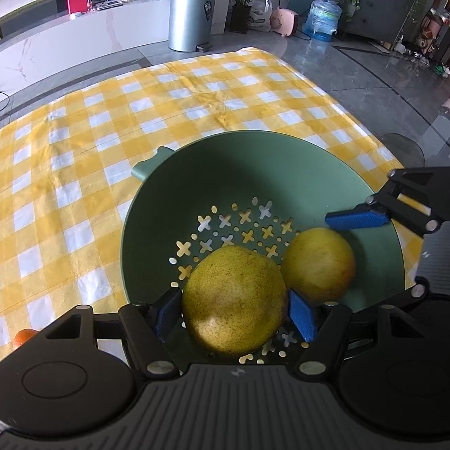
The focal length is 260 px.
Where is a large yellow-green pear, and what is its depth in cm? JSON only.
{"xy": [235, 303], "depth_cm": 12.4}
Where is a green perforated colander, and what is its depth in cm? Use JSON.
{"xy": [270, 166], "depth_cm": 22.6}
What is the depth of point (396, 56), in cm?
228.9
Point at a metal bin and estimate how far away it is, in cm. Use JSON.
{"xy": [189, 24], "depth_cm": 105.3}
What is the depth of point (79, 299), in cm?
19.1
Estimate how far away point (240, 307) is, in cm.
12.3
